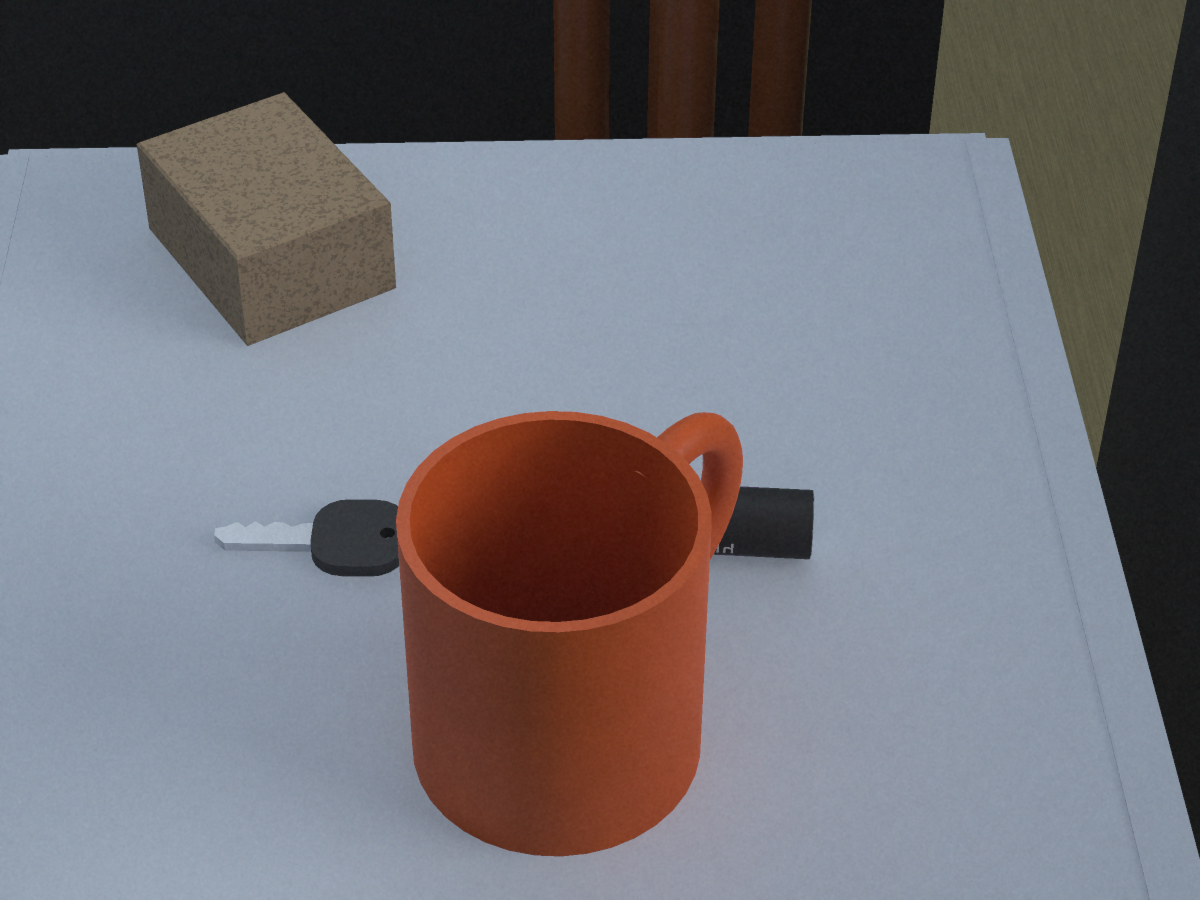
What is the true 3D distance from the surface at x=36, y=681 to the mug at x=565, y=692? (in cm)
15.5 cm.
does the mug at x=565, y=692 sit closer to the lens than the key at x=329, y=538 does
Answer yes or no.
Yes.
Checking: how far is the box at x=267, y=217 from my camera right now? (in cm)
70.4 cm.
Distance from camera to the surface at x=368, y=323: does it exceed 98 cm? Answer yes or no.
No.
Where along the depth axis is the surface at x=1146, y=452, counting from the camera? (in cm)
148.0 cm.
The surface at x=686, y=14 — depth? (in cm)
110.4 cm.
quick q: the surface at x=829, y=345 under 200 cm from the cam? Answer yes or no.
Yes.
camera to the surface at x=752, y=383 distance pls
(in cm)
70.3 cm.
